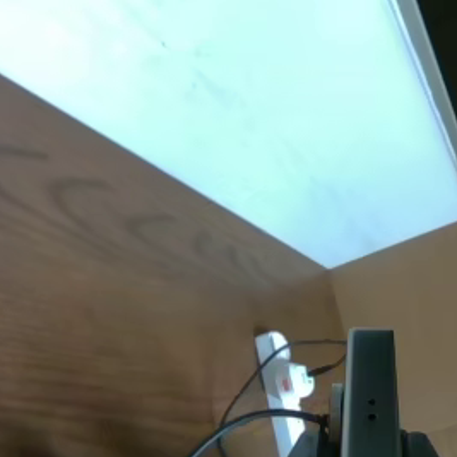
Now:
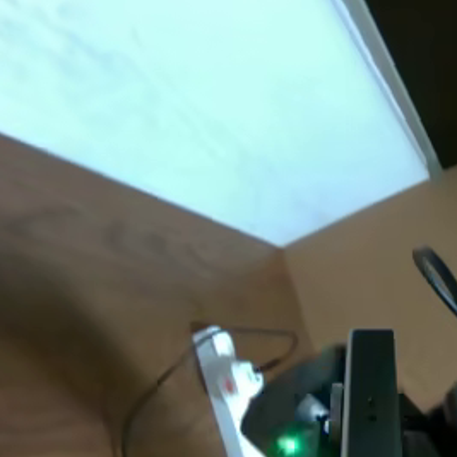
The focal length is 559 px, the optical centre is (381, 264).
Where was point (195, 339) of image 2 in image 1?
[258, 341]
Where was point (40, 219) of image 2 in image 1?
[147, 222]
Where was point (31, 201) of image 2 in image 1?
[141, 206]
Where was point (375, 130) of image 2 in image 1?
[430, 168]
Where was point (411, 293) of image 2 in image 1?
[449, 320]
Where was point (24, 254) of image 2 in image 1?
[135, 249]
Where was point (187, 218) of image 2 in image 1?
[254, 234]
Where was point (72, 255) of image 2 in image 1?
[168, 255]
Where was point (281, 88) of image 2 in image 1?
[355, 125]
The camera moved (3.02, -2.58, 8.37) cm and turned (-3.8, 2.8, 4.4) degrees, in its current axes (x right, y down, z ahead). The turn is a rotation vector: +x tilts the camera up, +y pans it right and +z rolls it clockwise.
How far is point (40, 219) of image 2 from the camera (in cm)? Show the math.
Match in image 1: (147, 222)
Lens distortion: small
Corrected for the turn = (147, 222) rotated by (3.8, -2.8, -4.4) degrees = (109, 203)
Parallax in x = 109 − 40 = 69 px
Pixels from centre = 109 − 381 = -272 px
Depth = (focal length × move right − pixels from centre × move ahead) ÷ parallax = (559 × 3.02 − (-272) × 8.37) ÷ 69 = (1688.18 − (-2276.64)) ÷ 69 = 3964.82 ÷ 69 = 57.5 cm
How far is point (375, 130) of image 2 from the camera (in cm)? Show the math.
Match in image 1: (430, 168)
Lens distortion: small
Corrected for the turn = (430, 168) rotated by (3.8, -2.8, -4.4) degrees = (394, 127)
Parallax in x = 394 − 375 = 19 px
Pixels from centre = 394 − 381 = 13 px
Depth = (focal length × move right − pixels from centre × move ahead) ÷ parallax = (559 × 3.02 − 13 × 8.37) ÷ 19 = (1688.18 − 108.81) ÷ 19 = 1579.37 ÷ 19 = 83.1 cm
